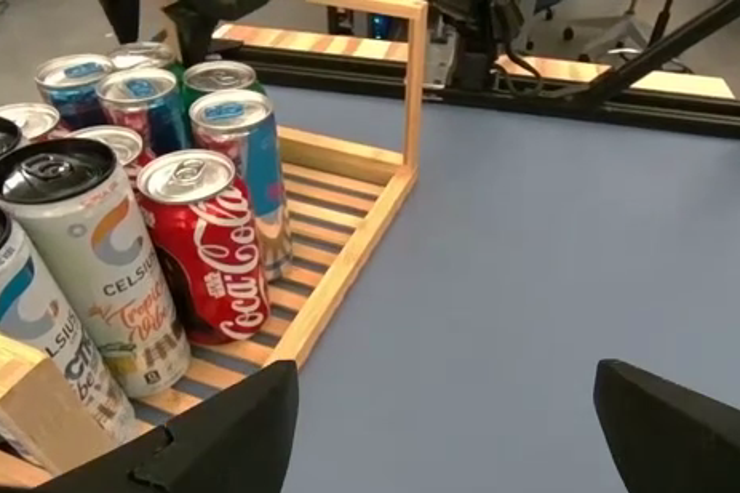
**Question:** does the green can at (222, 74) fall within 0.2 meters of gripper tips
(Y/N)
**Answer:** N.

**Question:** I'd like to know the vertical offset, gripper frame, from my fingers' line to the blue-tabbed can at (69, 74). [meters] Digits only. Use signs: + is up.
**Answer:** 0.077

**Question:** What lateral offset do the fingertips have to make up to be aligned with the Coke can at (194, 197) (meters)? Digits only. Count left as positive.
**Answer:** 0.125

**Question:** hmm, the blue-tabbed can at (69, 74)... left of my hand or right?
**Answer:** left

